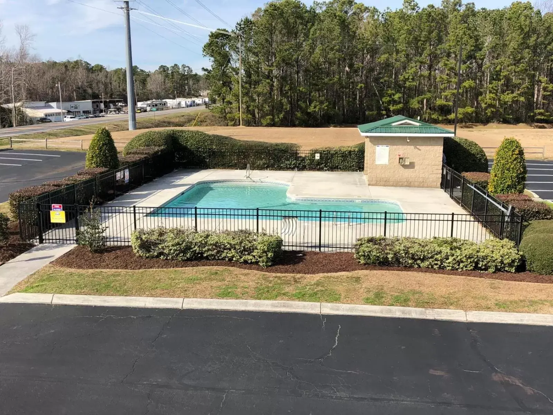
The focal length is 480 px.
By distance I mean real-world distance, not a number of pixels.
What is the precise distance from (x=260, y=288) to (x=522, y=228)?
25.6 ft

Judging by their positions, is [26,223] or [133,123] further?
[133,123]

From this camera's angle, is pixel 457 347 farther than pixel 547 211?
No

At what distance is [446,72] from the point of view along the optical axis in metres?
64.9

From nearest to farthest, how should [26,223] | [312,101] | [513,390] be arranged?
[513,390], [26,223], [312,101]

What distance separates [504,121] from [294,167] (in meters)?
47.7

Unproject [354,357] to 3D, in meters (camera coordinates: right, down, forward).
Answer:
(1.18, 2.26, 7.32)

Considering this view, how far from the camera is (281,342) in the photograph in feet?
25.6

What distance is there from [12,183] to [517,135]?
4607cm

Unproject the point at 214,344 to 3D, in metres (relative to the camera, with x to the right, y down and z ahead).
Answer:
(-0.99, 2.18, 7.74)

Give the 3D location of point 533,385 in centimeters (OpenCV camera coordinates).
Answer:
(347, 240, 656)

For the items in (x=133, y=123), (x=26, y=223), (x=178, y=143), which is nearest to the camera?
(x=26, y=223)

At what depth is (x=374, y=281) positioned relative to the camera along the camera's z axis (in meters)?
10.3

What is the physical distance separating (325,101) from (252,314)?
55.2 m

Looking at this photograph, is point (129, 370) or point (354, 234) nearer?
point (129, 370)

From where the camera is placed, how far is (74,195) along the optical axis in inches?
675

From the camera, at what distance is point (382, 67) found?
65250 millimetres

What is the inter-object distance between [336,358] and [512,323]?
11.5ft

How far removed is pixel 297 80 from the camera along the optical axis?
61.8 m

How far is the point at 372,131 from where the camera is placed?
909 inches

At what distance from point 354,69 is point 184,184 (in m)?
45.7

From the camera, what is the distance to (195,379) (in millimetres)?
6707

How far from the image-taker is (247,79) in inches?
2344
